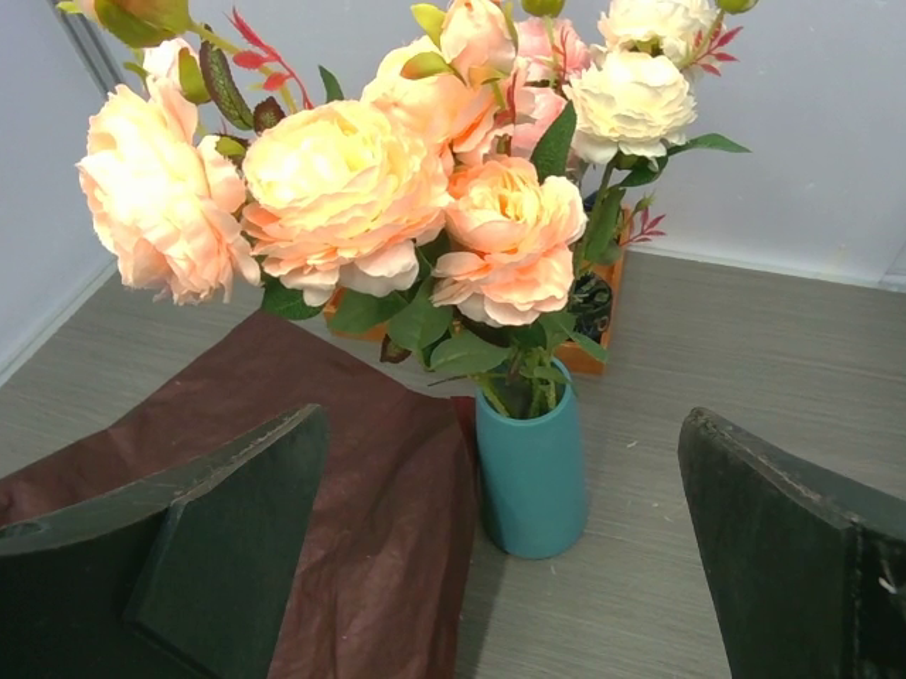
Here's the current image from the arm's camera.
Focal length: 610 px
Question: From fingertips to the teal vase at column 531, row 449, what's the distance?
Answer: Approximately 30.7 centimetres

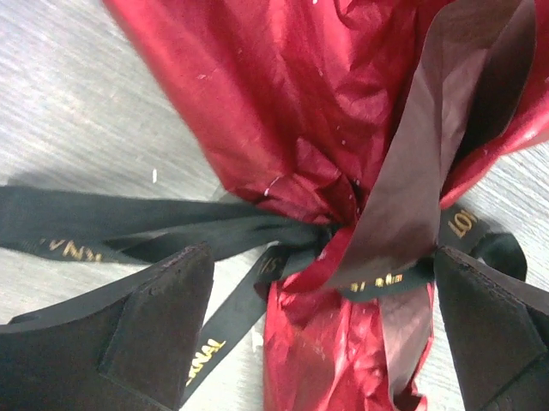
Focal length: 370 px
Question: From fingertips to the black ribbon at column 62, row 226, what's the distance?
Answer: Approximately 13.0 centimetres

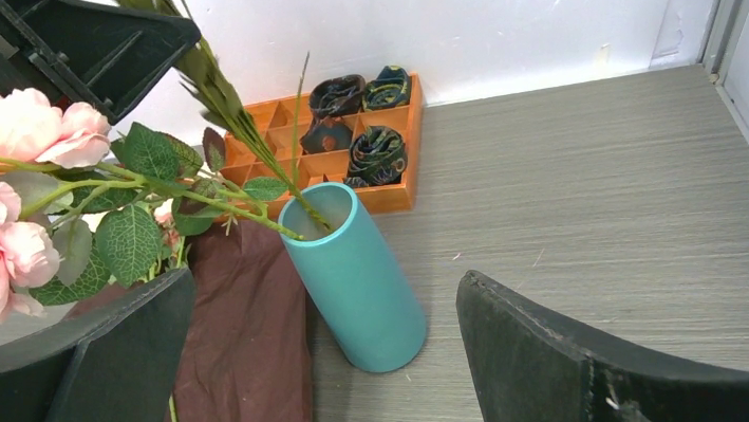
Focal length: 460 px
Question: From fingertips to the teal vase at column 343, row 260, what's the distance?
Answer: Approximately 21.3 centimetres

